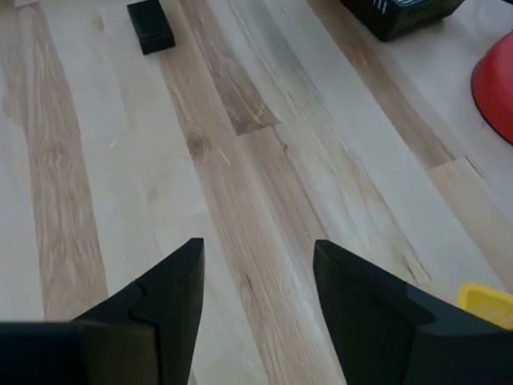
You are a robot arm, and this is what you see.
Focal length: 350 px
Prompt: Give the horizontal offset in the image from the fingertips to the small black block. Measure in centimetres.
Response: 9.1 to the left

Prompt: Along the tool's pointing axis, how far past the tip is the small black block? Measure in centimetres.
Response: 29.5

Prompt: Camera frame question: should the TCP go up or down to point at the small black block?
Response: up

